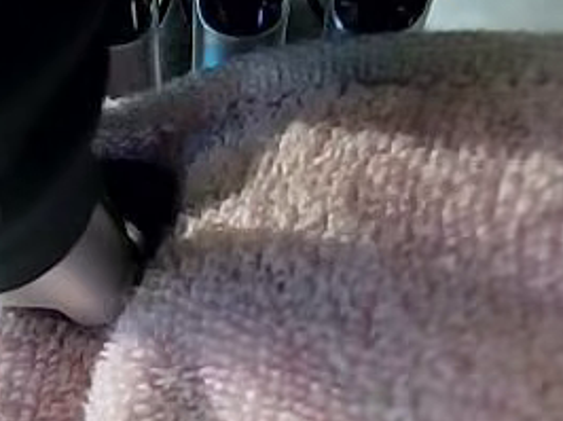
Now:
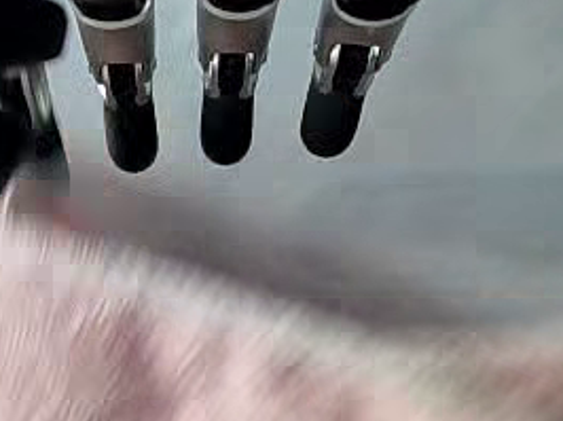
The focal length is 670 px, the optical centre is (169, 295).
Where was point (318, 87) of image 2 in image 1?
on the gripper
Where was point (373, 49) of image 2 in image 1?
on the gripper
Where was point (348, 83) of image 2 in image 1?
on the gripper
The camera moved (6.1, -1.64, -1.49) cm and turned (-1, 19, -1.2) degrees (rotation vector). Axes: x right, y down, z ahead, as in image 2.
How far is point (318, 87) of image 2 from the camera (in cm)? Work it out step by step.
Same point in image 1: it moves with the camera, so can't triangulate
Depth ≈ 15.8 cm
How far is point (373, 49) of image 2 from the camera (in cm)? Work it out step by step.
Same point in image 1: it moves with the camera, so can't triangulate
Depth ≈ 13.8 cm
